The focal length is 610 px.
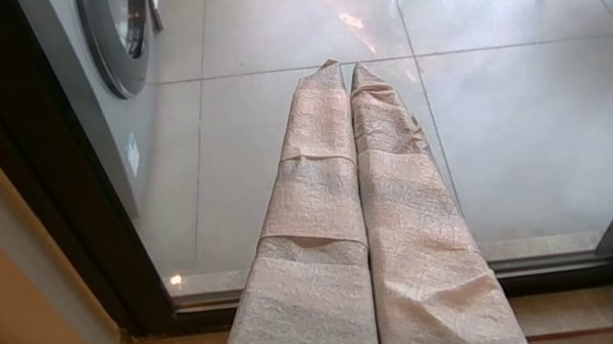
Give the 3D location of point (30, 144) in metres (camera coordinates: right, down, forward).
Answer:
(-0.336, -0.032, 0.735)

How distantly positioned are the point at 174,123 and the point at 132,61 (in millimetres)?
344

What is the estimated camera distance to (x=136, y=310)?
3.650 feet

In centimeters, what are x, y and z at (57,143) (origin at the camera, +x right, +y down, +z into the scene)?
(-30.4, -3.3, 73.8)

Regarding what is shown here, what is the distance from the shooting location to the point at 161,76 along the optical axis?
161.8cm

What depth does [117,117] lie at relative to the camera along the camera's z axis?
116.1cm

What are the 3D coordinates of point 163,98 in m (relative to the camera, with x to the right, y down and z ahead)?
(-0.372, -0.186, 1.575)

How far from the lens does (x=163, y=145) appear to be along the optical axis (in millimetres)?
1492

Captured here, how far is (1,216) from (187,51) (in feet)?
3.260

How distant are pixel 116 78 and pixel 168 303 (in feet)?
1.410

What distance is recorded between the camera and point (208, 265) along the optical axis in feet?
4.328

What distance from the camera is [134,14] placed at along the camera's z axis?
131.3 centimetres

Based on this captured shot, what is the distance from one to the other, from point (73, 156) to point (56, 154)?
0.021 meters

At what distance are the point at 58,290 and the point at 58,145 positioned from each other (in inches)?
10.95

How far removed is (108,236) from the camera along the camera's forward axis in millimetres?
915

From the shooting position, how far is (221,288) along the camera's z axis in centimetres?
127.3

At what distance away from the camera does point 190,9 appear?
1770mm
